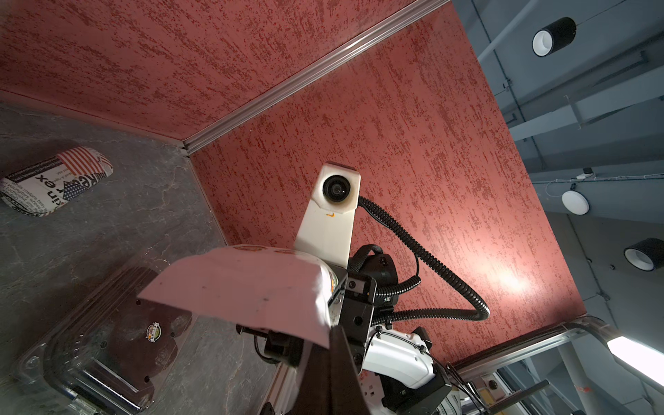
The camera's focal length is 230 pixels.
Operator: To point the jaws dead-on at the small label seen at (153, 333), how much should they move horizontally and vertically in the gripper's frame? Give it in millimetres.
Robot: The alignment correction needed for the small label seen at (153, 333) in the gripper's frame is 255 millimetres left and 218 millimetres down.
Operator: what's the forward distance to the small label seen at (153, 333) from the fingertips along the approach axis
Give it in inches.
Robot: For the fingertips to be even with the small label seen at (153, 333), the arm must advance 6.3 inches.
